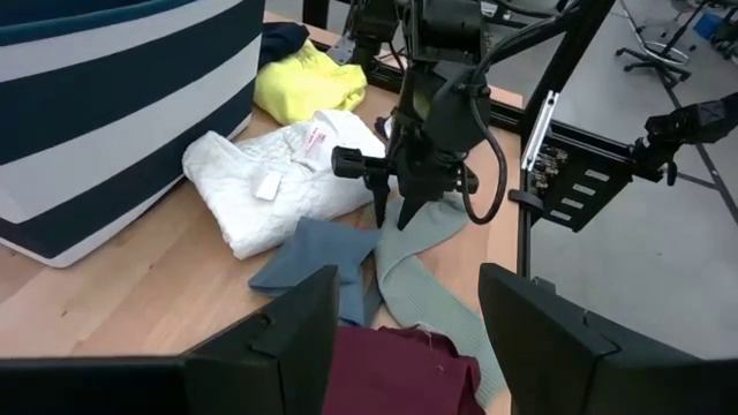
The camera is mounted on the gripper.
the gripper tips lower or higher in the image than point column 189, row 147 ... Lower
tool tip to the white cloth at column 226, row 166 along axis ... 34.7 centimetres
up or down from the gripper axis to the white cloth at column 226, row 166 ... Down
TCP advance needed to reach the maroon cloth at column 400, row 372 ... 16.6 centimetres
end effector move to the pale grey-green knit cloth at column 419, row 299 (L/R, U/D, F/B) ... 4.6 centimetres right, 20.0 centimetres down, 29.5 centimetres forward
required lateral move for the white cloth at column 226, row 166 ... Left
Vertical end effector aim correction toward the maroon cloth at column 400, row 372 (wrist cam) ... Down
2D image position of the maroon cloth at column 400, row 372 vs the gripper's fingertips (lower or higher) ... Lower
